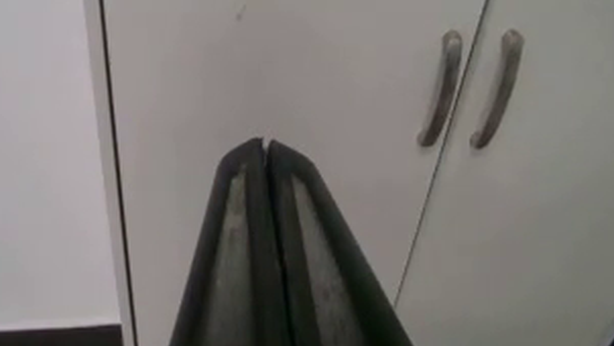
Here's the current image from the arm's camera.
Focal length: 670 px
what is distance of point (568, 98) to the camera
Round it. I'd estimate 51 centimeters.
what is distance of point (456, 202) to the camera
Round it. I'd estimate 55 centimeters.
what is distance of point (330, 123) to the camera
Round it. I'd estimate 47 centimeters.
